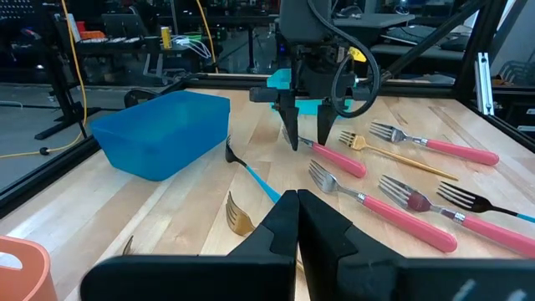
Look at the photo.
> Quick one: the teal handle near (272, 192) relative to the gripper fingertips, in cm, axes x right, y down, z forward?
(-0.7, 3.1, 23.4)
